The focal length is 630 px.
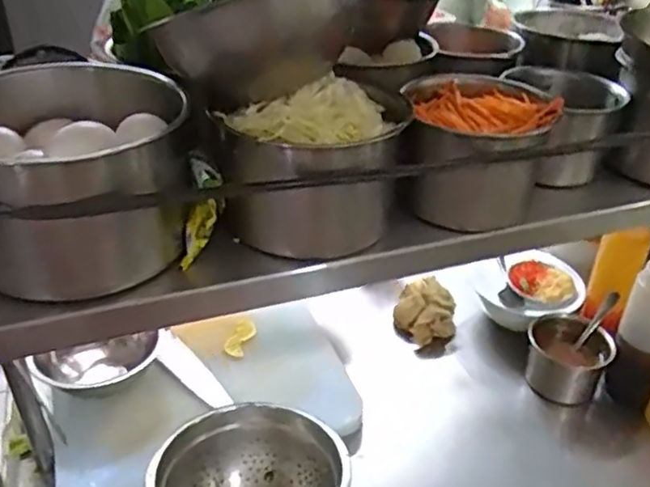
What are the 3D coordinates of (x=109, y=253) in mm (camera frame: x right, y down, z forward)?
(-140, 7, 422)

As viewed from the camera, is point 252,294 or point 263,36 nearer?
point 263,36

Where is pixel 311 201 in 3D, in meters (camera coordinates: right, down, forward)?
(-0.010, -0.032, 0.489)

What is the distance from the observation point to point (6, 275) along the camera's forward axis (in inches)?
16.44

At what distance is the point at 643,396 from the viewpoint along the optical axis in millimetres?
873

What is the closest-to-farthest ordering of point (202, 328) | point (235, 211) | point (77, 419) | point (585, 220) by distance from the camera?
1. point (235, 211)
2. point (585, 220)
3. point (77, 419)
4. point (202, 328)

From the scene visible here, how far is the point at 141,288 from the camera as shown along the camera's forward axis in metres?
0.455

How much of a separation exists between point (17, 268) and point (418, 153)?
0.289m

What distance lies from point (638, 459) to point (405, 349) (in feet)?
1.212

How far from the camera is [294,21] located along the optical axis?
0.413 m

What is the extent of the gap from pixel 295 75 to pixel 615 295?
2.227ft

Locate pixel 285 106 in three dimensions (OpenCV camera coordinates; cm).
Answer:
(-2.8, -9.8, 45.2)

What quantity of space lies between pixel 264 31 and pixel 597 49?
426 mm

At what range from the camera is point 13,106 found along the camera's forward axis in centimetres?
50.0

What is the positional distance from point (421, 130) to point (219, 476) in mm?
508

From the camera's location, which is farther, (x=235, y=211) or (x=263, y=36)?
(x=235, y=211)

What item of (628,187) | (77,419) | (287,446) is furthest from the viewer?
(77,419)

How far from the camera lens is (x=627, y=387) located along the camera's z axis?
2.908 ft

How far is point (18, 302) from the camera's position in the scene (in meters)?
0.433

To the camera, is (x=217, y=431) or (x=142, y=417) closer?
(x=217, y=431)

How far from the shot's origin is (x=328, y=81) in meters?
0.479

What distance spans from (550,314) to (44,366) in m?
0.727

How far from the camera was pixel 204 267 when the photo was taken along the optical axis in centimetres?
47.7
